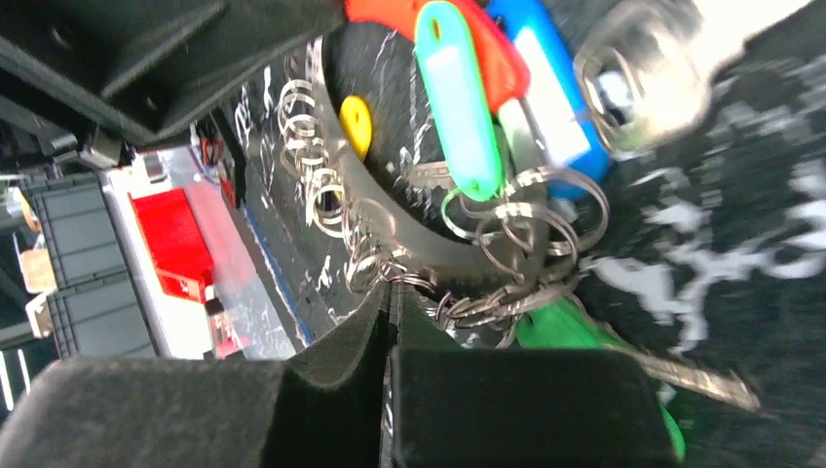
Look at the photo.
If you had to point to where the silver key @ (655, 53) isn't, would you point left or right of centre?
Left

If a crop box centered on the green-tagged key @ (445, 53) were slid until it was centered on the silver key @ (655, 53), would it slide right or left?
Right

